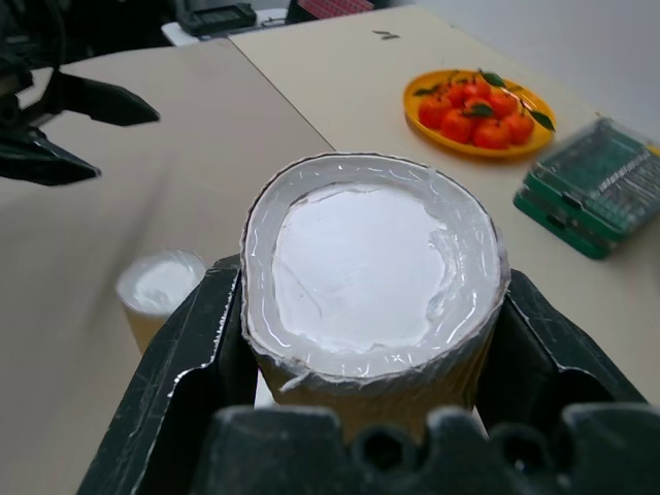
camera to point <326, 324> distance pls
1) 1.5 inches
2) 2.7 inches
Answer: 2
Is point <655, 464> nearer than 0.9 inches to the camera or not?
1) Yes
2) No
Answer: 2
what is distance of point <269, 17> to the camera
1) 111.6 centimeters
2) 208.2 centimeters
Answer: 1
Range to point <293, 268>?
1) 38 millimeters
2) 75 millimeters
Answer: 2
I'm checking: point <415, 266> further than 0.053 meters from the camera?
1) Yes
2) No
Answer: 1
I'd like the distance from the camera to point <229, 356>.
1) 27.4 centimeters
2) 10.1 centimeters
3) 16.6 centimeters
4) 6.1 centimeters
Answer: 4
